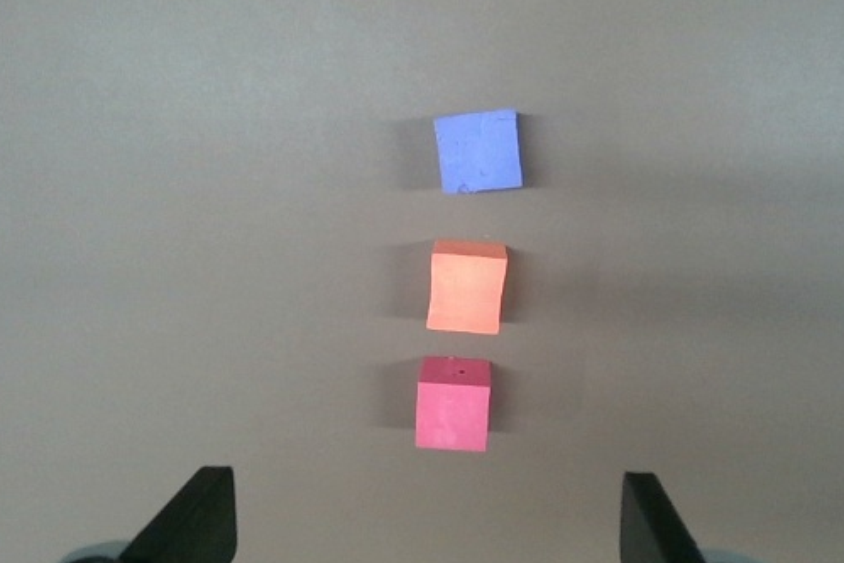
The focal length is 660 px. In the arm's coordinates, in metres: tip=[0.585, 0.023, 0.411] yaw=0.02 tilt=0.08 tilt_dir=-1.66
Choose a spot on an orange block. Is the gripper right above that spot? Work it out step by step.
Orange block: at (467, 267)
Spot straight below the gripper: (461, 264)
Offset right in the picture ~ 0.005 m
Offset up in the picture ~ -0.003 m
Picture right, in the arm's axes = (cos(yaw), sin(yaw)) = (cos(0.02), sin(0.02)) = (1.000, 0.020)
Picture up, in the arm's axes = (-sin(yaw), cos(yaw)) = (-0.020, 1.000)
Move = offset right * picture right + offset up * picture up = 0.005 * (1.000, 0.020) + (-0.003) * (-0.020, 1.000) = (0.005, -0.003) m
New position = tip + move = (0.585, 0.023) + (0.005, -0.003) = (0.590, 0.020) m
Distance to move = sqrt(0.005**2 + (-0.003)**2) = 0.006 m
Lined up (within 0.02 m)? 0.006 < 0.02, so yes
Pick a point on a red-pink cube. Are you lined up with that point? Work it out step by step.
Red-pink cube: at (455, 386)
Spot straight below the gripper: (461, 264)
Offset right in the picture ~ -0.007 m
Offset up in the picture ~ -0.103 m
Picture right, in the arm's axes = (cos(yaw), sin(yaw)) = (cos(0.02), sin(0.02)) = (1.000, 0.020)
Picture up, in the arm's axes = (-sin(yaw), cos(yaw)) = (-0.020, 1.000)
Move = offset right * picture right + offset up * picture up = -0.007 * (1.000, 0.020) + (-0.103) * (-0.020, 1.000) = (-0.005, -0.103) m
New position = tip + move = (0.585, 0.023) + (-0.005, -0.103) = (0.580, -0.080) m
Distance to move = sqrt((-0.005)**2 + (-0.103)**2) = 0.103 m
Lined up (within 0.02 m)? 0.103 >= 0.02, so no
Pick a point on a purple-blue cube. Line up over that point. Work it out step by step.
Purple-blue cube: at (477, 144)
Spot straight below the gripper: (461, 264)
Offset right in the picture ~ 0.015 m
Offset up in the picture ~ 0.093 m
Picture right, in the arm's axes = (cos(yaw), sin(yaw)) = (cos(0.02), sin(0.02)) = (1.000, 0.020)
Picture up, in the arm's axes = (-sin(yaw), cos(yaw)) = (-0.020, 1.000)
Move = offset right * picture right + offset up * picture up = 0.015 * (1.000, 0.020) + 0.093 * (-0.020, 1.000) = (0.013, 0.093) m
New position = tip + move = (0.585, 0.023) + (0.013, 0.093) = (0.598, 0.116) m
Distance to move = sqrt(0.013**2 + 0.093**2) = 0.094 m
Lined up to begin with (within 0.02 m)? 0.094 >= 0.02, so no
